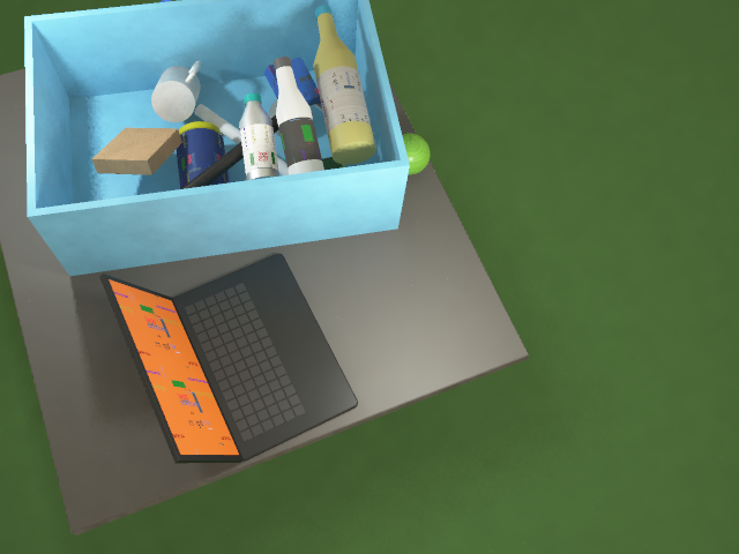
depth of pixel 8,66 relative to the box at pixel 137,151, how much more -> 1.07 m
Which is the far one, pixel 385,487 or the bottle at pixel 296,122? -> Pixel 385,487
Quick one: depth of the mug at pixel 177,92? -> 1.43 m
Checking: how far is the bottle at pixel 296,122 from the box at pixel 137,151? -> 0.29 m
